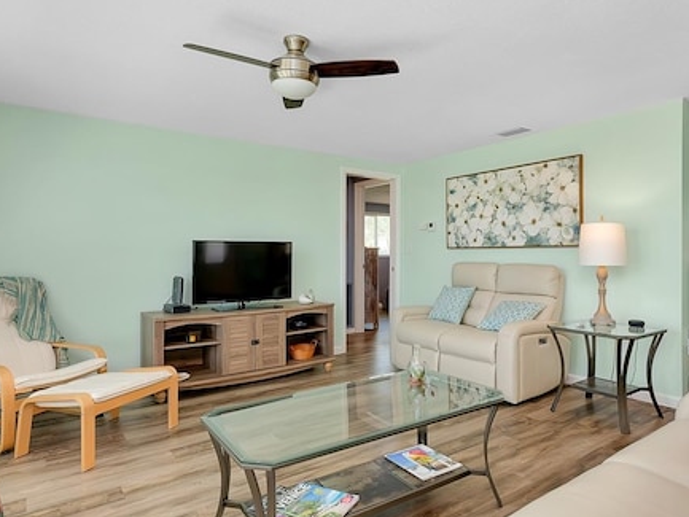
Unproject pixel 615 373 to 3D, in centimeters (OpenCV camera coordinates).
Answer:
(226, 95, 364)

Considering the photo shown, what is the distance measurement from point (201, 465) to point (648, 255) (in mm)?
3506

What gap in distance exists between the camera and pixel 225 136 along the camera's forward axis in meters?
4.31

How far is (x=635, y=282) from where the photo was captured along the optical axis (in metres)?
3.51

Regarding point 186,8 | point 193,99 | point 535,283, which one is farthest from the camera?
point 535,283

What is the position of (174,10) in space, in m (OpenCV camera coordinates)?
(-0.79, -1.16, 2.09)

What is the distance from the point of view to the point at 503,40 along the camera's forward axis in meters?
2.31

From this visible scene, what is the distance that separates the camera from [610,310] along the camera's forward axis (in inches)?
144

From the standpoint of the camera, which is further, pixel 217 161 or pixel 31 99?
pixel 217 161

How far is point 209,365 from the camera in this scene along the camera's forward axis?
403 cm

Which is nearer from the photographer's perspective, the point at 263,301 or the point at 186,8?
the point at 186,8

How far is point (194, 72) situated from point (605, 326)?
10.9ft

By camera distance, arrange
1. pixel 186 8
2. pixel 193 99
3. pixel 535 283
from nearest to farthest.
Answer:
pixel 186 8
pixel 193 99
pixel 535 283

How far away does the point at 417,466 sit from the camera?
6.83 feet

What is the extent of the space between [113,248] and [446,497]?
325 cm

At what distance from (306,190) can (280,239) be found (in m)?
0.63

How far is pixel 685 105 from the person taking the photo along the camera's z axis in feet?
10.4

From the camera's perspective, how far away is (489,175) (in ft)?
15.0

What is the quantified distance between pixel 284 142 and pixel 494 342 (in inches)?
109

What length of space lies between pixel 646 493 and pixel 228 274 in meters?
3.53

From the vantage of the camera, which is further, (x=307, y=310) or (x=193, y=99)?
(x=307, y=310)

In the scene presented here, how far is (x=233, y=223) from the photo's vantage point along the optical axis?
4473mm

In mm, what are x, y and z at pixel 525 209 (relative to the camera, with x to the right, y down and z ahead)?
(1750, -476, 4215)
